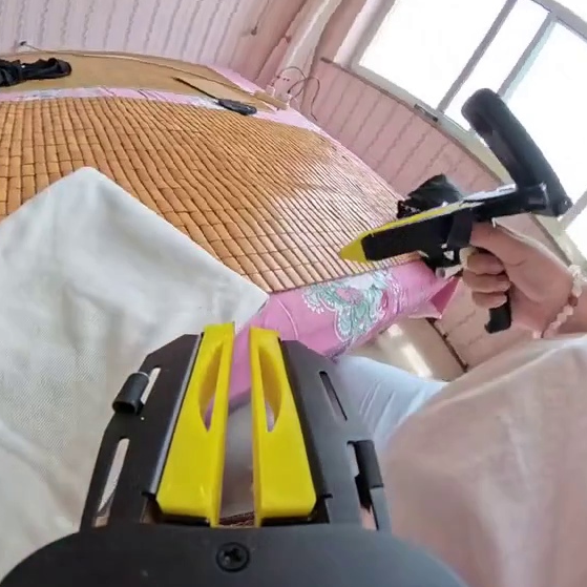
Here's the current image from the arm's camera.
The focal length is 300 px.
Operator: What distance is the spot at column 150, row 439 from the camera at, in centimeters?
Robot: 6.5 cm.
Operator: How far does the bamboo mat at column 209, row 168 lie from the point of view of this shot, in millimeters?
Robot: 638 mm.
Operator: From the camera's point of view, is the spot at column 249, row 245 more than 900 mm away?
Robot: No.
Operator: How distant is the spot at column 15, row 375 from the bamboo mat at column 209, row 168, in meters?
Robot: 0.587 m.
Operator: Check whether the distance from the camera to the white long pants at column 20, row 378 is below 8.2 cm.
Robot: No.
